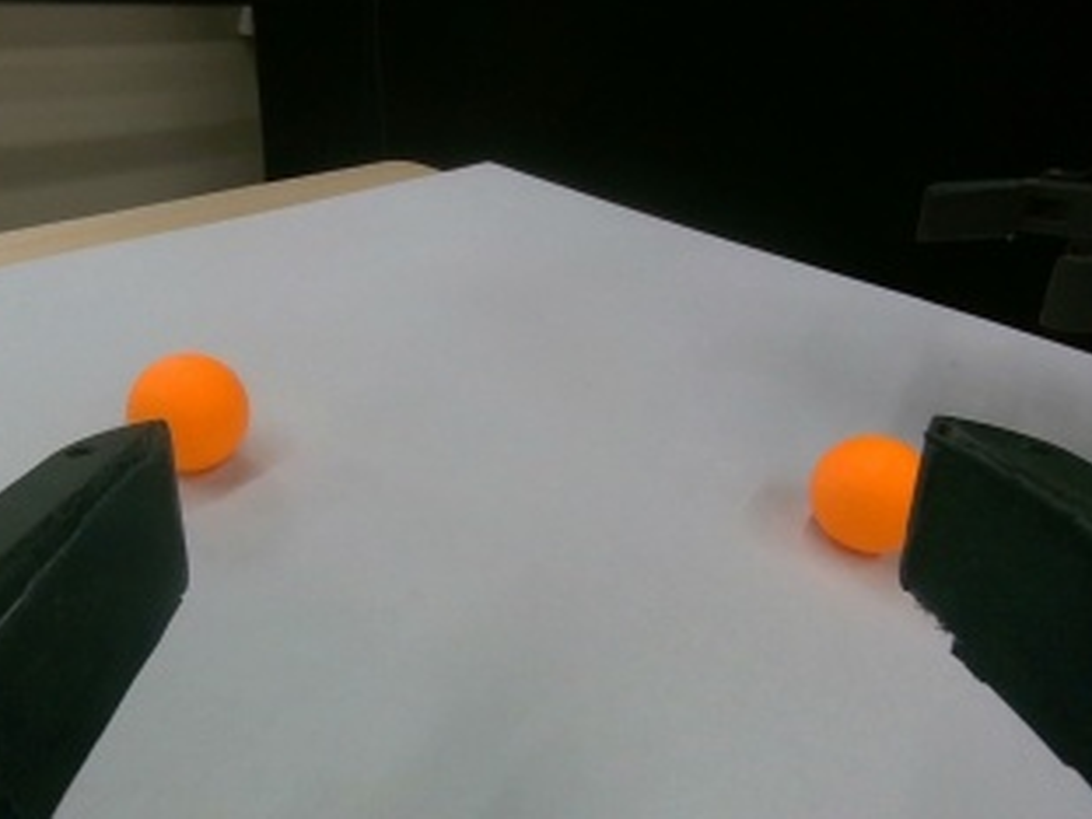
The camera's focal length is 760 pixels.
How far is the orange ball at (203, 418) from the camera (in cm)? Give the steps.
Physical span: about 3.9 cm
Edge pixels: (152, 367), (236, 451)
Span in pixels = sqrt((236 - 152)^2 + (451 - 367)^2) = 119 px
Distance from the camera = focal length * physical span / span in pixels = 760 * 3.9 / 119 = 24.9 cm
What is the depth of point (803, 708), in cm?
21.0
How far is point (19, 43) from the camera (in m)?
1.331
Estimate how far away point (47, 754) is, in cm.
6.5
